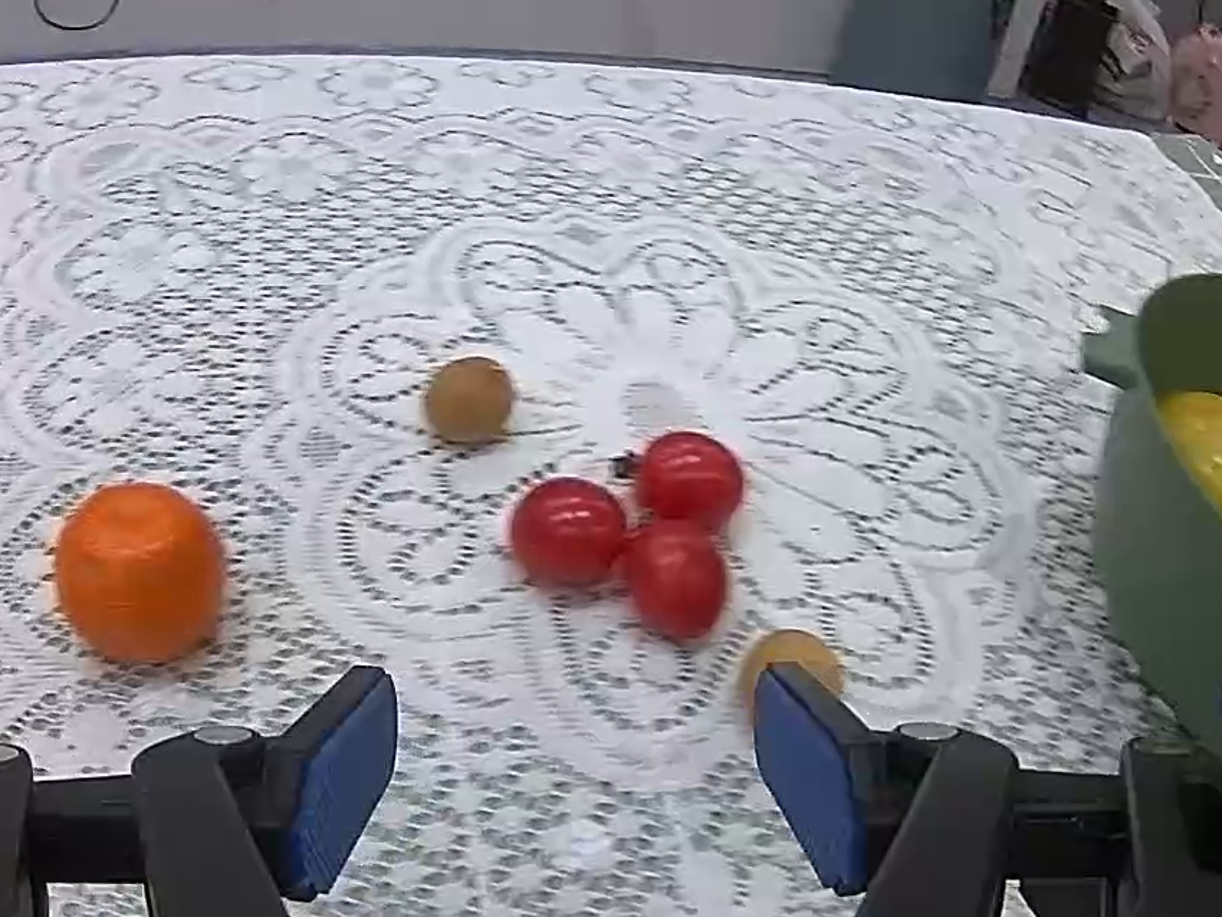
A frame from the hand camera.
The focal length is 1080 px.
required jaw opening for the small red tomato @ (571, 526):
3 centimeters
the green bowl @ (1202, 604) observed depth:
24 centimeters
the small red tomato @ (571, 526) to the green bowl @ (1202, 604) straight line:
17 centimeters
